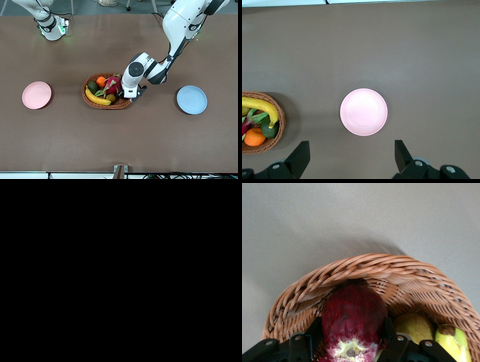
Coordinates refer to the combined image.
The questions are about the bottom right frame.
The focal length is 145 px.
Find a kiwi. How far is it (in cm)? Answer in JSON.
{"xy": [413, 324], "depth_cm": 16.9}
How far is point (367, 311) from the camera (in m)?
0.127
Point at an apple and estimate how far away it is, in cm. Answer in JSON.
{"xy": [353, 321], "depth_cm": 12.0}
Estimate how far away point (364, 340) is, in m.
0.117
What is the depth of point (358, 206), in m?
0.175
